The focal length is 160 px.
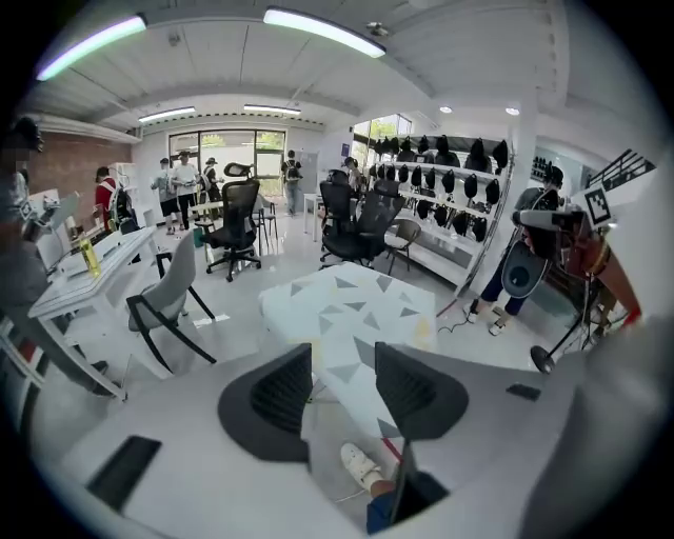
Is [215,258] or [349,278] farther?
[215,258]

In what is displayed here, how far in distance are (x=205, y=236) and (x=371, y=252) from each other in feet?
5.551

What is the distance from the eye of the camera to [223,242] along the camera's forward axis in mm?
1382

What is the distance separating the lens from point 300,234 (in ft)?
9.779

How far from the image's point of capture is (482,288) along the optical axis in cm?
179.0

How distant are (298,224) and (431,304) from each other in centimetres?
337.6

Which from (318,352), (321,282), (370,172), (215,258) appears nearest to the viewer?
(318,352)

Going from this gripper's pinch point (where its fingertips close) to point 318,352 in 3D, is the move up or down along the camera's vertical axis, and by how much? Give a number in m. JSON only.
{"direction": "down", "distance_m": 0.154}

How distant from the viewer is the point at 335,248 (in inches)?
57.48

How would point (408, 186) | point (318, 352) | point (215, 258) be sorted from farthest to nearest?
point (408, 186) > point (215, 258) > point (318, 352)

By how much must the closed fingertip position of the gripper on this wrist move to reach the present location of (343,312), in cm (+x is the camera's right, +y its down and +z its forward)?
(0.4, 8.6, 37.5)

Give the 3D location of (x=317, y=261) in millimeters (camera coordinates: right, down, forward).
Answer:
(-306, -81, 2134)

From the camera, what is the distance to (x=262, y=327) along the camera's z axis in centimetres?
113.6

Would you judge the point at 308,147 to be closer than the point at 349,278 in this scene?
No

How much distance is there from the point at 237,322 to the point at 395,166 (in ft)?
9.031

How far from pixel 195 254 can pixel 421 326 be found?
2.892 meters

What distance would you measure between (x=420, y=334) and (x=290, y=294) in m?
0.437

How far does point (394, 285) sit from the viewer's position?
0.632 meters

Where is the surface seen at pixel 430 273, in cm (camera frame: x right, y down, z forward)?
(134.9, 8.5, 219.5)

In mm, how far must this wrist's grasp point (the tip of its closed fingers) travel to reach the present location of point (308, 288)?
468

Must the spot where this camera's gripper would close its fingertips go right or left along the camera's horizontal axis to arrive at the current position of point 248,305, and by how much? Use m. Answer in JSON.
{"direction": "left", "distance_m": 0.840}

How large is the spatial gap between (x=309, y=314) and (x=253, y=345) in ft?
2.838

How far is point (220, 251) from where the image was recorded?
206.3 centimetres

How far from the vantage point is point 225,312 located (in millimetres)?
1188

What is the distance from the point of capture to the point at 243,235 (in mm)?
1480

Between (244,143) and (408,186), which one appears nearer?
(408,186)

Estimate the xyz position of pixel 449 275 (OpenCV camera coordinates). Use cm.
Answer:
(141.4, 10.1, 182.6)
